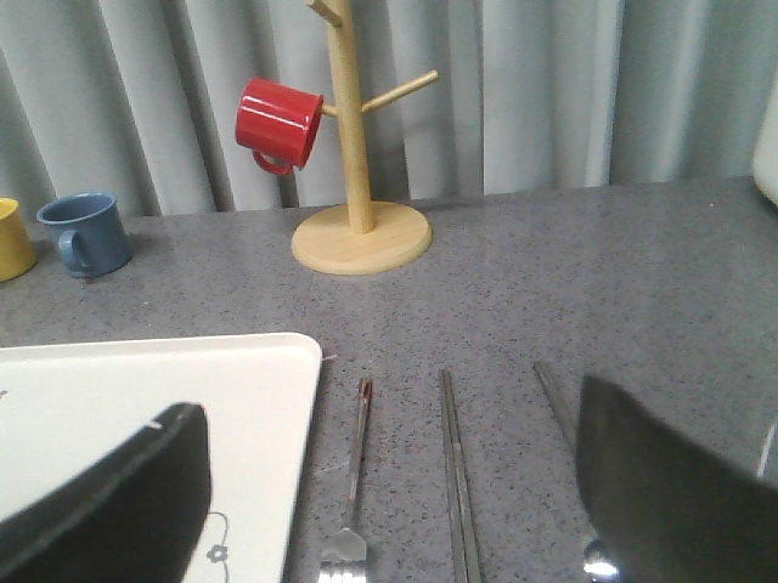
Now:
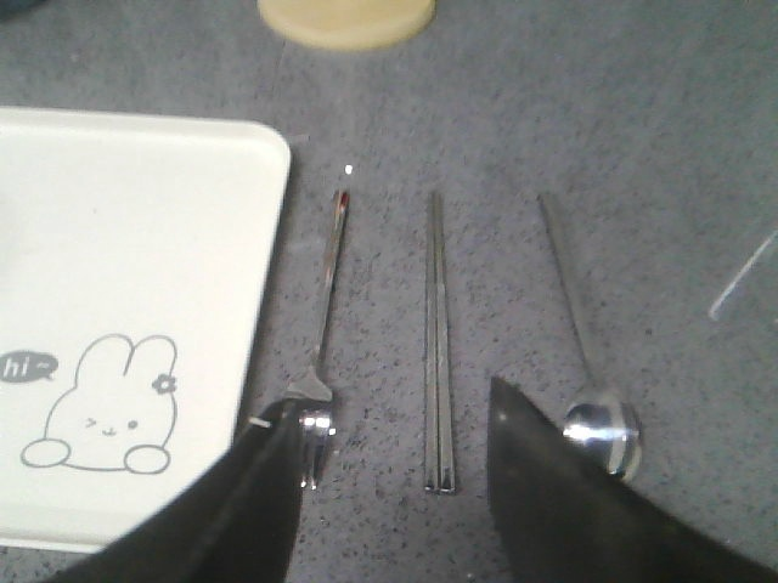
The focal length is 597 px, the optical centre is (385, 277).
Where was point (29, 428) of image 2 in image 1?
out of view
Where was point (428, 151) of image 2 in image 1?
[435, 340]
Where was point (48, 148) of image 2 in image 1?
[124, 370]
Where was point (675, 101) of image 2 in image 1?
[638, 282]
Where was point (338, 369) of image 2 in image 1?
[371, 527]
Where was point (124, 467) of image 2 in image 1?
out of view
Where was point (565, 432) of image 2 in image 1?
[587, 566]
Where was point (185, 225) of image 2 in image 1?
[235, 418]
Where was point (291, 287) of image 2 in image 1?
[326, 459]
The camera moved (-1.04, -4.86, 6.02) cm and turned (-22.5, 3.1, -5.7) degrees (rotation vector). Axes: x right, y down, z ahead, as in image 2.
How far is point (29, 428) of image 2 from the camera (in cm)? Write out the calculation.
Same point in image 1: out of view, so can't triangulate
Estimated depth ≈ 28.3 cm
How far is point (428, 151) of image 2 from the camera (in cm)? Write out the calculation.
Same point in image 1: (435, 340)
Lens distortion: small
With the camera's turn undone = (435, 340) rotated by (22.5, -3.1, 5.7) degrees = (409, 104)
Shift in y = 104 − 151 = -47 px
Pixels from centre = 104 − 277 = -173 px
Depth = (focal length × move down − pixels from centre × move ahead) ÷ shift = (597 × (-4.86) − (-173) × 6.02) ÷ (-47) = (-2901.42 − (-1041.46)) ÷ (-47) = -1859.96 ÷ (-47) = 39.6 cm
